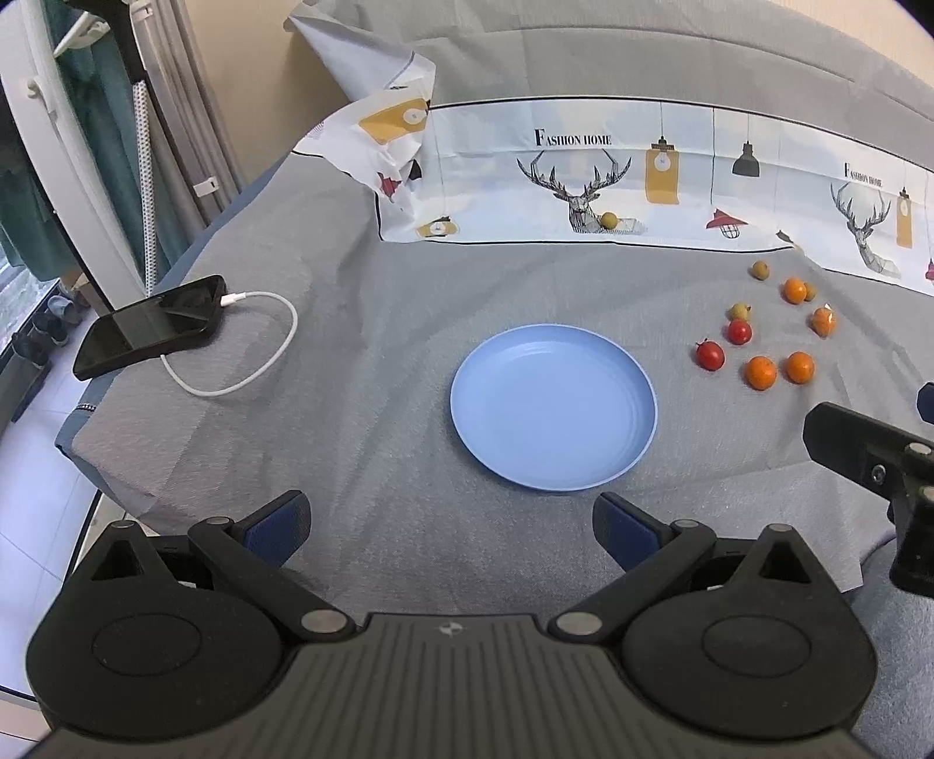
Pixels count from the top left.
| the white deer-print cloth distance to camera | 63cm |
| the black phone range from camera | 29cm |
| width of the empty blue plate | 20cm |
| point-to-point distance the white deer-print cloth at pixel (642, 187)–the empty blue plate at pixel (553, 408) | 48cm |
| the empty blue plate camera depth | 41cm |
